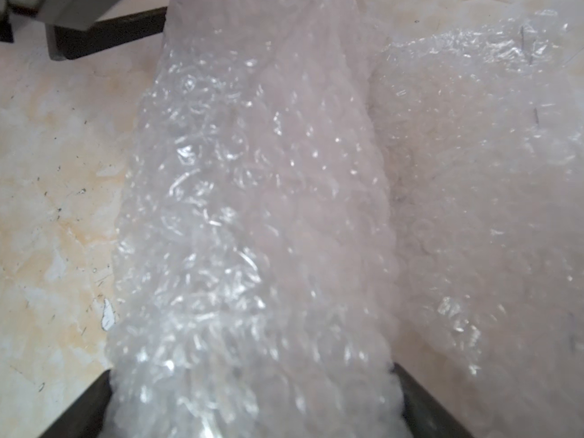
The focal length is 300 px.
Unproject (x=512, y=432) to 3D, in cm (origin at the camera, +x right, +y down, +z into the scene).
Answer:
(8.0, 7.5, 12.4)

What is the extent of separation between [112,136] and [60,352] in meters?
0.133

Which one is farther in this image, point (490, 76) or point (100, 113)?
point (100, 113)

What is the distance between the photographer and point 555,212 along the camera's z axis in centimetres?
15.2

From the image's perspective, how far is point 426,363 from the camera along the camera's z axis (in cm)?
13.4

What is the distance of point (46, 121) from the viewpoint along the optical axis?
0.210 m

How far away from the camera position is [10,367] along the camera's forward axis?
0.145m

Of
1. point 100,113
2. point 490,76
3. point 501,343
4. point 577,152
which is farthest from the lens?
point 100,113

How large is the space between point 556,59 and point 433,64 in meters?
0.058

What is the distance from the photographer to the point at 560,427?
4.88 inches

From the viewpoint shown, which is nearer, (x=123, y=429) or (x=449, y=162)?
(x=123, y=429)

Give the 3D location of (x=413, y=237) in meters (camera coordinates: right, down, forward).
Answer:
(0.056, 0.009, 0.153)

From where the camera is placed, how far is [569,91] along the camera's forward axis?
0.173 m

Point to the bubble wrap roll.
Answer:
(252, 220)

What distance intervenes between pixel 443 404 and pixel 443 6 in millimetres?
210

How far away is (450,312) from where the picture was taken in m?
0.140

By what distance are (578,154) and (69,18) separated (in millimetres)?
213

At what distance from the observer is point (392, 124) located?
176 mm
